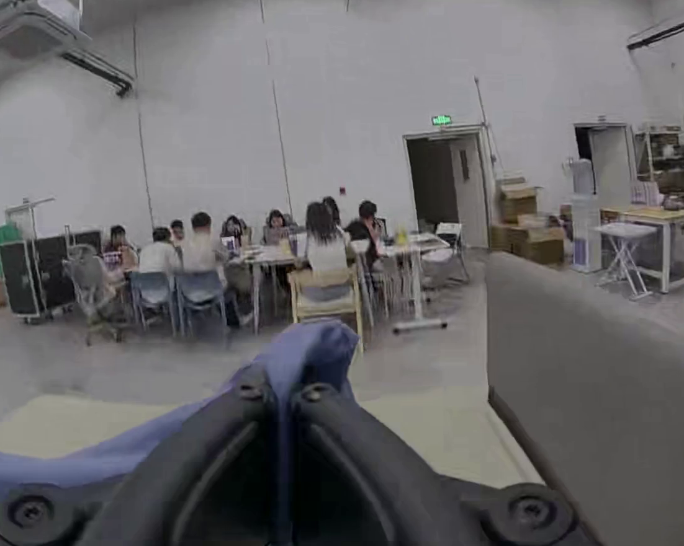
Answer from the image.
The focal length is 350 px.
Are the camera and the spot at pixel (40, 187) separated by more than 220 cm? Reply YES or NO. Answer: YES
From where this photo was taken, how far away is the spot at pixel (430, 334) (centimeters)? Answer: 311.7
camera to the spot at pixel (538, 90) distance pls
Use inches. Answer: 225.7
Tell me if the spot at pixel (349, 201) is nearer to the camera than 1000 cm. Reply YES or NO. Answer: YES
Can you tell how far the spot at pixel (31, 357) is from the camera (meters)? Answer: 2.855
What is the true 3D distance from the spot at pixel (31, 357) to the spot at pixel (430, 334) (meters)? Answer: 4.208
